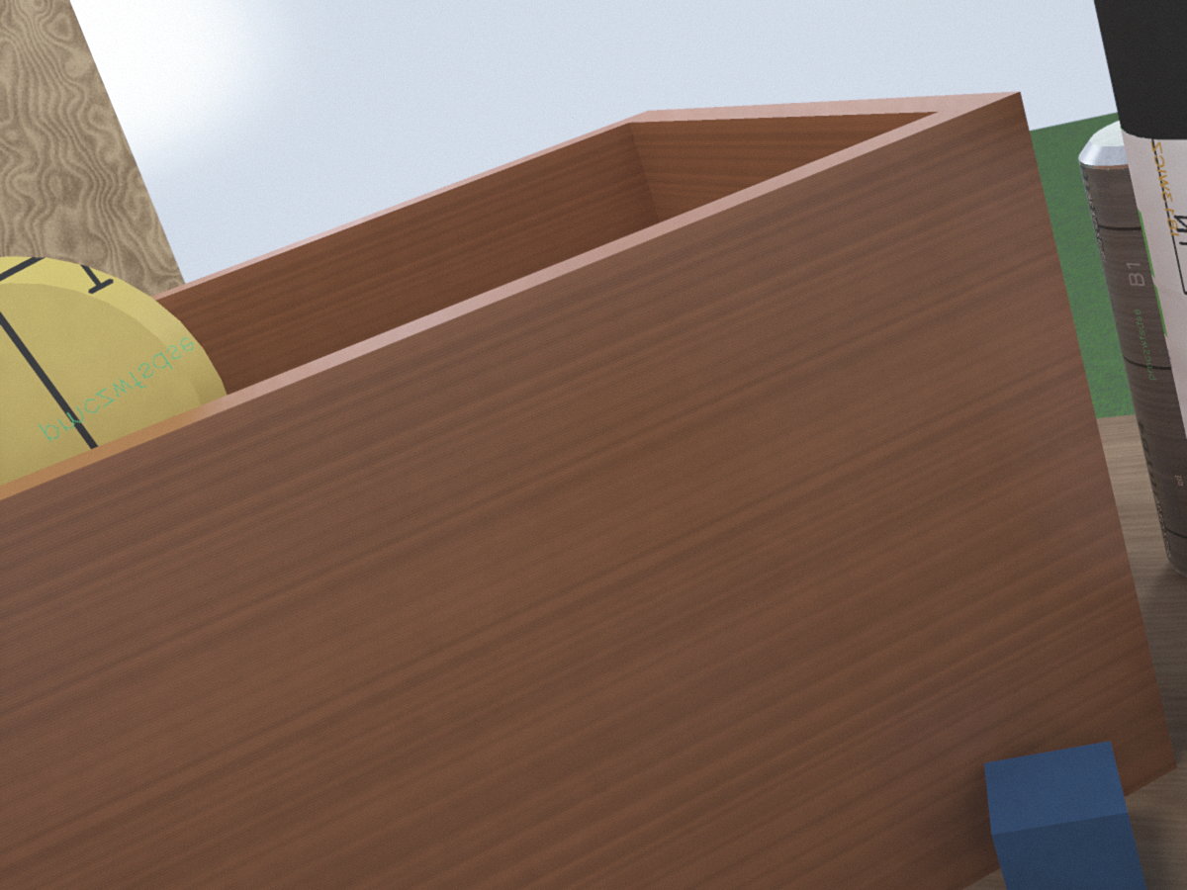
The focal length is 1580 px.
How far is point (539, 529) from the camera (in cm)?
31.3
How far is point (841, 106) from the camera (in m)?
0.40
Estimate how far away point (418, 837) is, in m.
0.32
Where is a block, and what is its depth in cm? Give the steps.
Location: (1062, 821)
Edges: (993, 838), (1127, 815)
Apparent size = sqrt((1127 - 993)^2 + (838 - 815)^2) = 136 px
Real size ≈ 2.8 cm
Depth = focal length * real size / apparent size = 1580 * 2.8 / 136 = 32.5 cm
